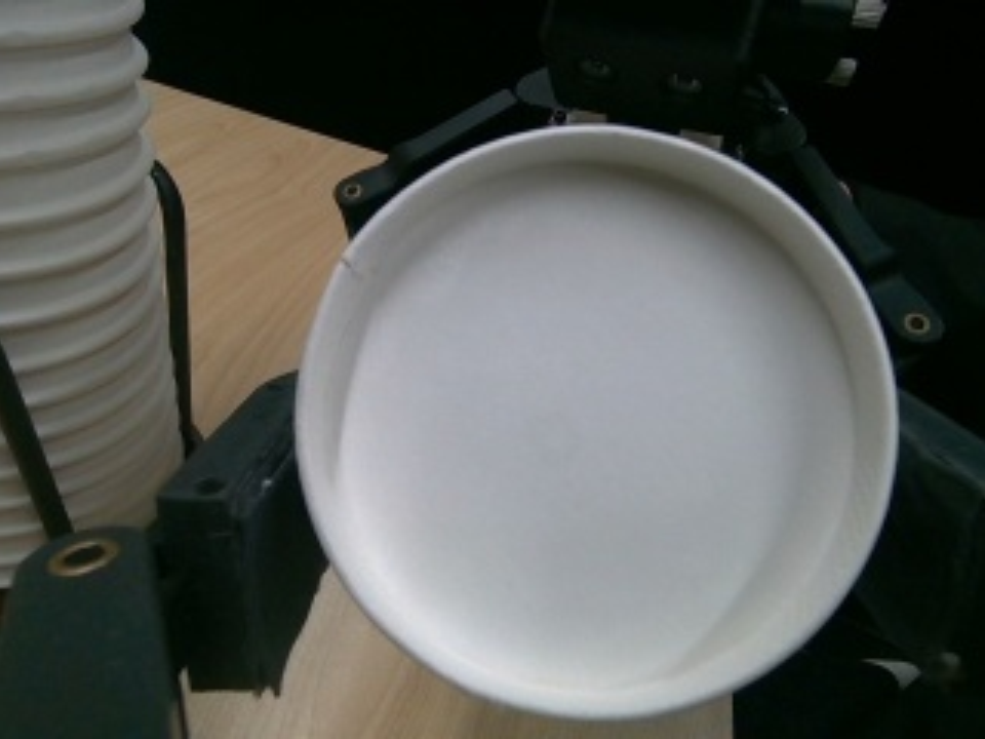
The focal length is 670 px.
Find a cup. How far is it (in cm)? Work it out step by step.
Pixel: (595, 417)
Edges: (297, 423), (897, 423)
Span in pixels = 897 − 297 = 600 px
True span ≈ 6.3 cm
Distance = focal length × true span ÷ span in pixels = 670 × 6.3 ÷ 600 = 7.0 cm
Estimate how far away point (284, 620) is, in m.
0.08
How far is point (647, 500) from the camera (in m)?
0.07
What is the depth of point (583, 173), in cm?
7.5
